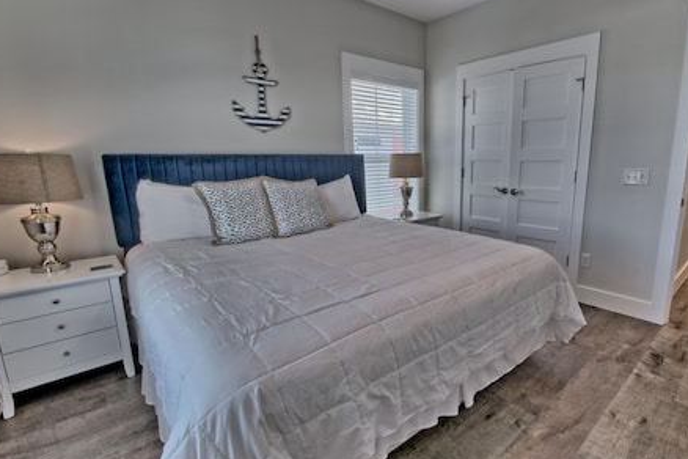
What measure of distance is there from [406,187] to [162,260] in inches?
91.6

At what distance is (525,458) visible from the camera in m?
1.44

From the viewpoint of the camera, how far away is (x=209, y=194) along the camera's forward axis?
101 inches

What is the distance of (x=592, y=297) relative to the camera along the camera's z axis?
2809 millimetres

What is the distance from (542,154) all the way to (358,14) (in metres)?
2.17

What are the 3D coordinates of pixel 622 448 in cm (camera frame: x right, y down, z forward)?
(125, 98, 140)

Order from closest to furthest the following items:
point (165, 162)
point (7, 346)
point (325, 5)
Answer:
point (7, 346), point (165, 162), point (325, 5)

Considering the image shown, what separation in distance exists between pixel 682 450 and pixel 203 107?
348 cm

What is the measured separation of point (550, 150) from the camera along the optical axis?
9.66ft

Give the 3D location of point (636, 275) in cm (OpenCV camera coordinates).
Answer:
(233, 37, 250)

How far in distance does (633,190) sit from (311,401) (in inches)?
111

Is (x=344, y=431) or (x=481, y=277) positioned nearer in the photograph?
(x=344, y=431)

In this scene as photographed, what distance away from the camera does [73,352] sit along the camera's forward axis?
7.51 ft

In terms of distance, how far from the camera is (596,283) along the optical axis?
2.78m

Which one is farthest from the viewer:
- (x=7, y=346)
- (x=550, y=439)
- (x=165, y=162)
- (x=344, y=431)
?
(x=165, y=162)

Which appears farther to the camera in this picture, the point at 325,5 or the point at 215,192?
the point at 325,5

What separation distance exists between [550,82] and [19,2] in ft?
11.7

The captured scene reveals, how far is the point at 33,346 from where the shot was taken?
2190 mm

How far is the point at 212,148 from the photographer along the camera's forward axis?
299cm

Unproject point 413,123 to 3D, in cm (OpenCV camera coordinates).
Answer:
(85, -122, 410)

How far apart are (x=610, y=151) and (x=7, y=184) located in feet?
12.5

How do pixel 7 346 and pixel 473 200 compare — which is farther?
pixel 473 200

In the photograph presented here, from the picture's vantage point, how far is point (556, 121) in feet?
9.42
